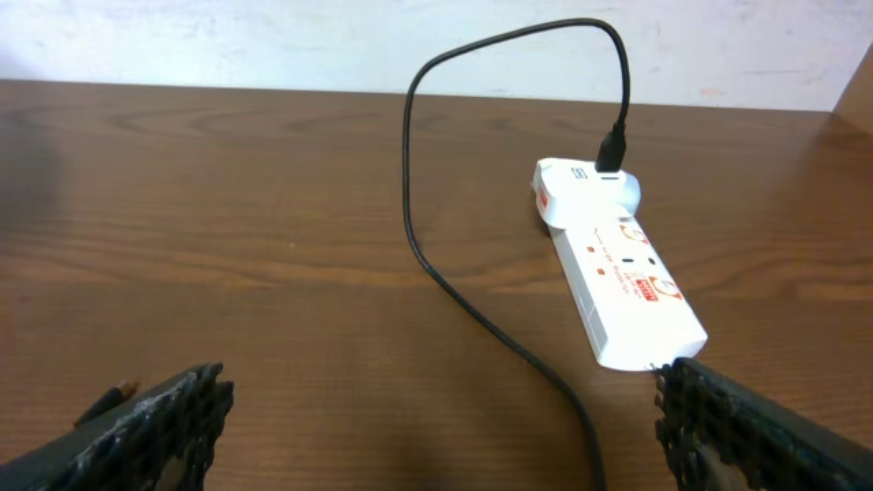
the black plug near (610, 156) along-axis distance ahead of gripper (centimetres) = 23.3
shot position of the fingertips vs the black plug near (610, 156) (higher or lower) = lower
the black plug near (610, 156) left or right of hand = right
